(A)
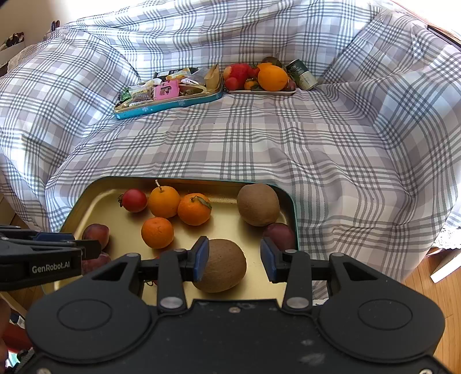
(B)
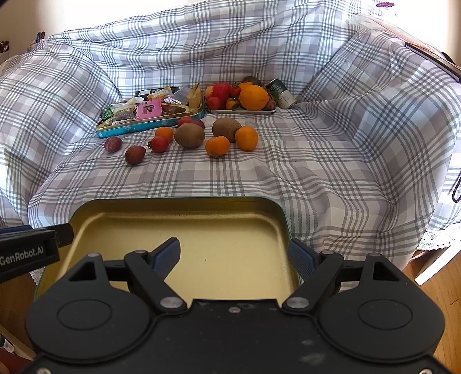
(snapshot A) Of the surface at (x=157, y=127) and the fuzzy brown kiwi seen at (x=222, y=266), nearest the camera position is the fuzzy brown kiwi seen at (x=222, y=266).
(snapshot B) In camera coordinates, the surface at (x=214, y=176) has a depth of 13.6 inches.
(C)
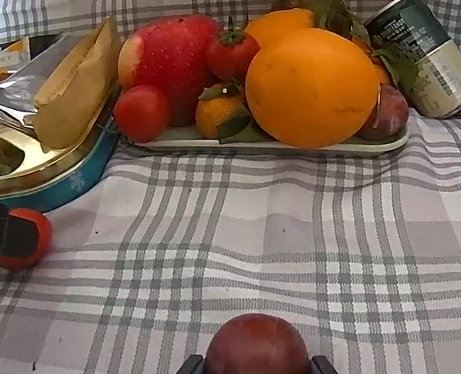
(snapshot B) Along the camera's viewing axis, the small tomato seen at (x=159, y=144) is 15.6 inches out.
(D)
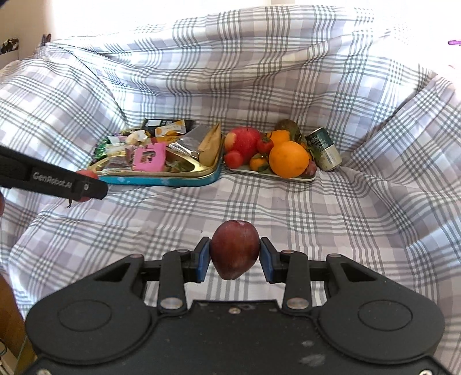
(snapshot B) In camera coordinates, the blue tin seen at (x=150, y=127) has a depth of 19.4 inches.
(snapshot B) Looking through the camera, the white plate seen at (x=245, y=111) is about 20.9 inches away.
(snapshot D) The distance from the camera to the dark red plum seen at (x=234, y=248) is 5.0 inches.
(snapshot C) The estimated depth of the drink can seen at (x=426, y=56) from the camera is 12.2 inches.
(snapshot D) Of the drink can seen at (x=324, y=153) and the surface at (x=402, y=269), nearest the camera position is the surface at (x=402, y=269).
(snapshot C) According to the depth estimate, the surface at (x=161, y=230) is 9.3 inches from the camera.
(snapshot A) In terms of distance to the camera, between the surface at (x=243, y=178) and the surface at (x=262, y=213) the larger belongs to the surface at (x=243, y=178).
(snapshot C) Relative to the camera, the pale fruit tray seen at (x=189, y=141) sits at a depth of 11.1 inches.
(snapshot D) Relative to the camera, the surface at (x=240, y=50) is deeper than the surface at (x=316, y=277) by 12.6 inches.
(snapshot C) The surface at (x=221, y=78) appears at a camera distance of 11.0 inches.
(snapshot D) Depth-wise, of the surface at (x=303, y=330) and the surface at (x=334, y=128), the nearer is the surface at (x=303, y=330).
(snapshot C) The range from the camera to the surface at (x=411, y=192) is 9.4 inches.
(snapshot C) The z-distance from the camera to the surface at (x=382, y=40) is 12.7 inches.
